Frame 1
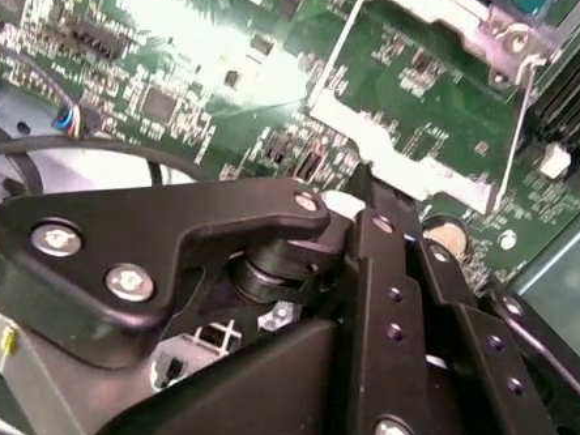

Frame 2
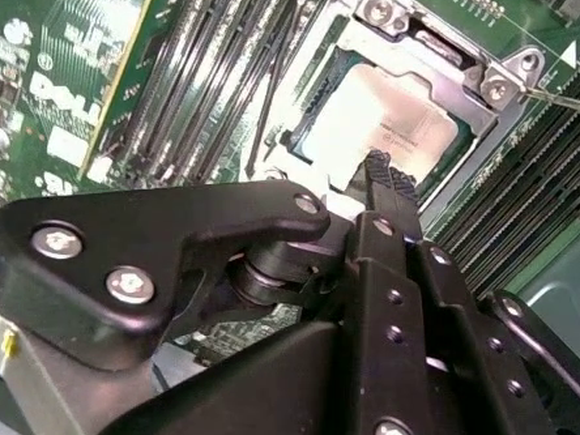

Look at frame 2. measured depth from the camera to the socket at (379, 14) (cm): 15.9
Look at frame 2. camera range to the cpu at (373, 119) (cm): 17.3
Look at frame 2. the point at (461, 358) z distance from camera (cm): 8.8
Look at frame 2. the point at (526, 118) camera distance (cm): 17.3
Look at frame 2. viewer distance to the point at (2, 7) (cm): 17.9
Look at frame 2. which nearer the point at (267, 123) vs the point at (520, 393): point at (520, 393)
